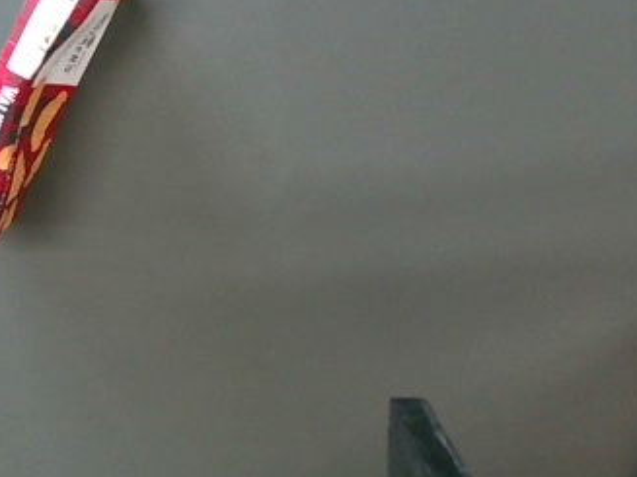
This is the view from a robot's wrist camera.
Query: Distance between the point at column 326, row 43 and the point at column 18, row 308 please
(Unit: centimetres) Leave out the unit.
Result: 31.3
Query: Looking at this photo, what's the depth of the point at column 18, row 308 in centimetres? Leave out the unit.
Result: 57.4
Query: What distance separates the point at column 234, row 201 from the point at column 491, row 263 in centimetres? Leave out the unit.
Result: 20.6
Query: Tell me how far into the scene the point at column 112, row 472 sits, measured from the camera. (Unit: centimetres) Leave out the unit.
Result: 62.0
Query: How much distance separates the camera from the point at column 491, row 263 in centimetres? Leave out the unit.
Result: 61.4
